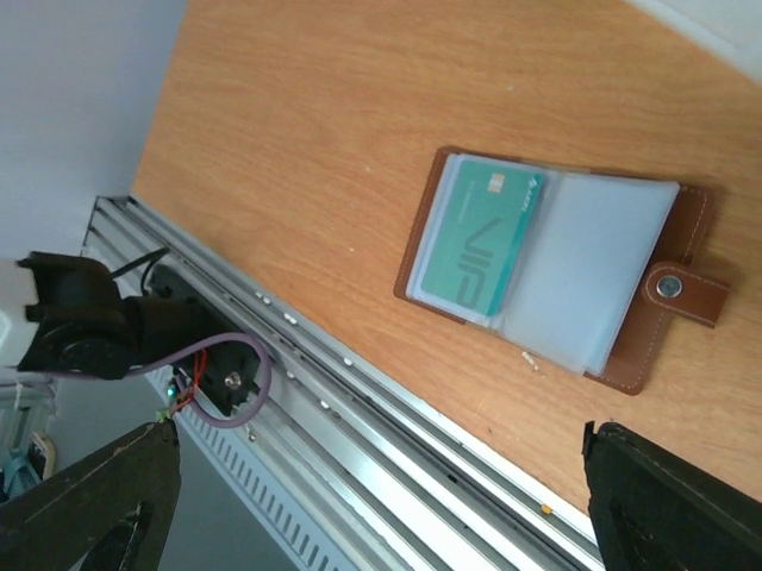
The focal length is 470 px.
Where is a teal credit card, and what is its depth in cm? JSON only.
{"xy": [493, 195], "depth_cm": 27.4}
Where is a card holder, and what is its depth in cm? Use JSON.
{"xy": [699, 300], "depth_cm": 20.2}
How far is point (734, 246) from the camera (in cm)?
21.0
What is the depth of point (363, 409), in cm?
33.6
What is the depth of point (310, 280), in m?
0.375
